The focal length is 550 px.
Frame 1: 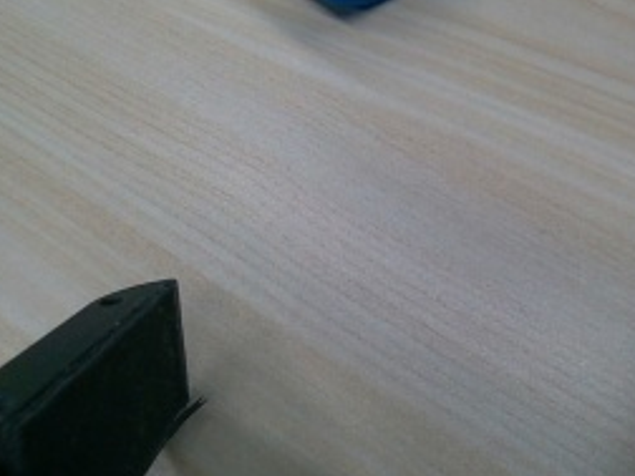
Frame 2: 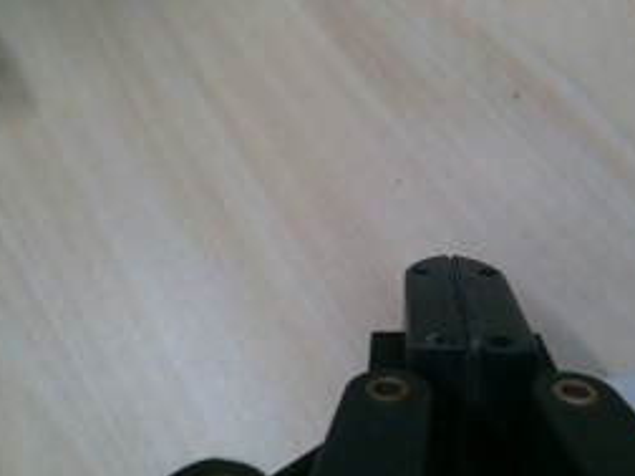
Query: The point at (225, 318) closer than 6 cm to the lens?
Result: no
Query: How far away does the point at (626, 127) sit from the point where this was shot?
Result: 13.1 cm
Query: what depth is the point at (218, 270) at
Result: 14.3 cm
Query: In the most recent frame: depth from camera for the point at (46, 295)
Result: 15.2 cm
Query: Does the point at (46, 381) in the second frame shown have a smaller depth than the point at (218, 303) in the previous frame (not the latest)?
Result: no
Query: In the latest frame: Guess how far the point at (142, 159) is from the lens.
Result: 16.1 cm
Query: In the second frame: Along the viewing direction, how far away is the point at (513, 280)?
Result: 12.4 cm
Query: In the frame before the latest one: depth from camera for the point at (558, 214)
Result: 11.0 cm
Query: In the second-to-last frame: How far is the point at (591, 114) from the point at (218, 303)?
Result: 9.3 cm
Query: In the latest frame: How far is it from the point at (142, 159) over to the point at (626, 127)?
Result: 13.0 cm
